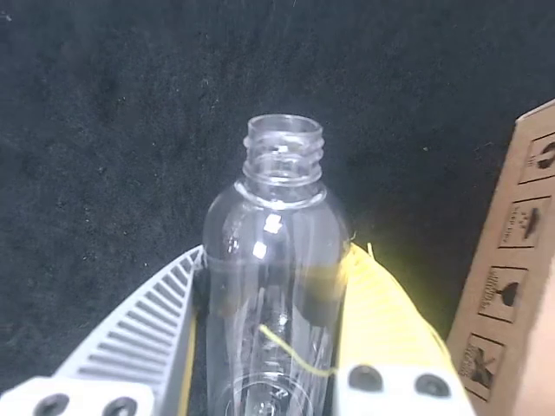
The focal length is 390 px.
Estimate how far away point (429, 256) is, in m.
0.184
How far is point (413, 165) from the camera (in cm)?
18.9
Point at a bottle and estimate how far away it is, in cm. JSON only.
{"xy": [276, 237], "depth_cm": 10.2}
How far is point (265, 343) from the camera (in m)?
0.105
